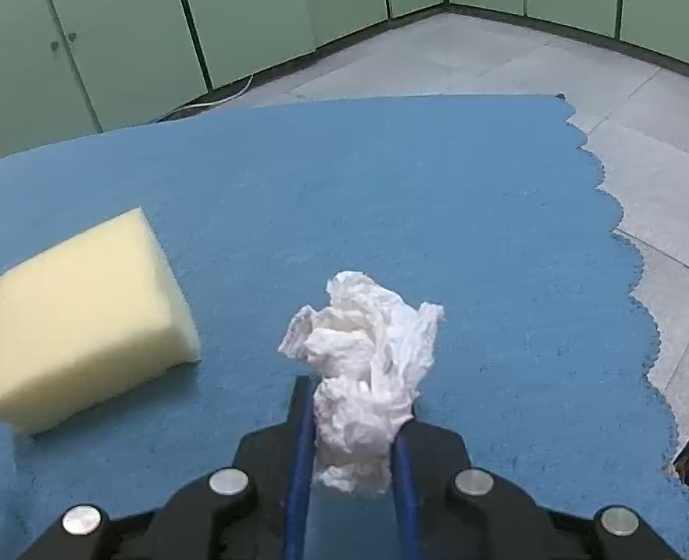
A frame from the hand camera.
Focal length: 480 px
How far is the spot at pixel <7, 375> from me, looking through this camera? roughly 0.157 m
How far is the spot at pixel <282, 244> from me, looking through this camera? roughly 0.234 m
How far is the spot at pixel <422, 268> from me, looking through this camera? roughly 0.206 m
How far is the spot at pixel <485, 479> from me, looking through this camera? roughly 0.076 m
